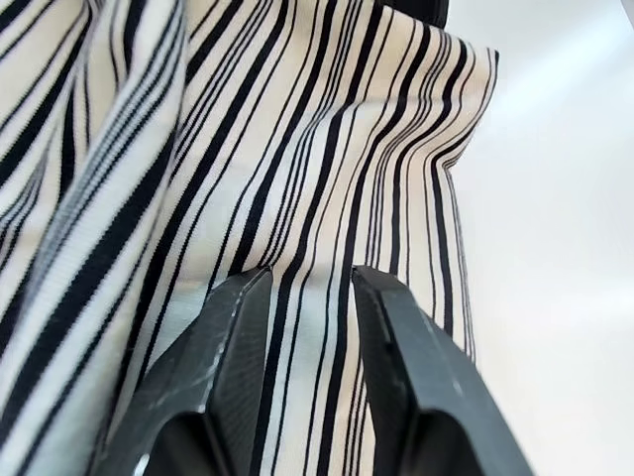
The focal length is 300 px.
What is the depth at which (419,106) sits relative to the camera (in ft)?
0.453

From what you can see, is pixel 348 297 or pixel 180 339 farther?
pixel 348 297

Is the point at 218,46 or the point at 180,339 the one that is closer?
the point at 180,339

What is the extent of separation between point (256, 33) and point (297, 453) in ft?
0.486

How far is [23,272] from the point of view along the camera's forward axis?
0.070m

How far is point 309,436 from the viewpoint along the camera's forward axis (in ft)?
0.313

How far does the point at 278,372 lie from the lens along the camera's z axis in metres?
0.097

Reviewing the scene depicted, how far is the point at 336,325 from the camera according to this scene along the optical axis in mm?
105

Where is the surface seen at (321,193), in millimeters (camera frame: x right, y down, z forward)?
(2, -25, 123)

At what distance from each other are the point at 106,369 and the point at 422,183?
0.131 m

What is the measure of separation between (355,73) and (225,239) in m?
0.094

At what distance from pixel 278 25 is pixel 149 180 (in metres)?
0.083

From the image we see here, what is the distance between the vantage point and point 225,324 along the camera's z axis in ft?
0.214

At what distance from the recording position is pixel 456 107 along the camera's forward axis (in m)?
0.144

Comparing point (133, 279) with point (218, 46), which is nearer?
point (133, 279)

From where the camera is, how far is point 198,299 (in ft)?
0.333

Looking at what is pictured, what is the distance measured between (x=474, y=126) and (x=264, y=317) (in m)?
0.137

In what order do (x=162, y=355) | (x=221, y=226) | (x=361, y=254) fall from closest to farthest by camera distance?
(x=162, y=355)
(x=221, y=226)
(x=361, y=254)

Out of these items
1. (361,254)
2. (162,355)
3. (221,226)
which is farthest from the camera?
(361,254)

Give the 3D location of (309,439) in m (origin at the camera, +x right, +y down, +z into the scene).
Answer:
(-0.002, 0.058, 0.095)

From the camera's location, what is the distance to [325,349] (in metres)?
0.102

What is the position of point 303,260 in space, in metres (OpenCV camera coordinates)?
(-0.005, 0.002, 0.110)

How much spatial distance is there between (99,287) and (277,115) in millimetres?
83
